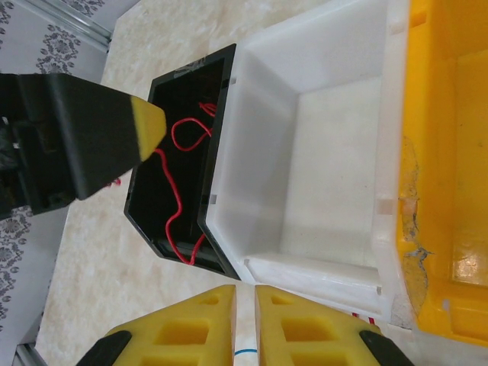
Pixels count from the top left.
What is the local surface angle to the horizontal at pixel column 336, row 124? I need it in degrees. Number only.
1
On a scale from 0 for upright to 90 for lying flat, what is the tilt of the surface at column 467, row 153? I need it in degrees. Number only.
89
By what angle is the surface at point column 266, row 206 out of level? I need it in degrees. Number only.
90
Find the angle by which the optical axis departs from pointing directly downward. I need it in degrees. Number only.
44
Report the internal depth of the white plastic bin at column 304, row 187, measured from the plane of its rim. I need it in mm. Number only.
76
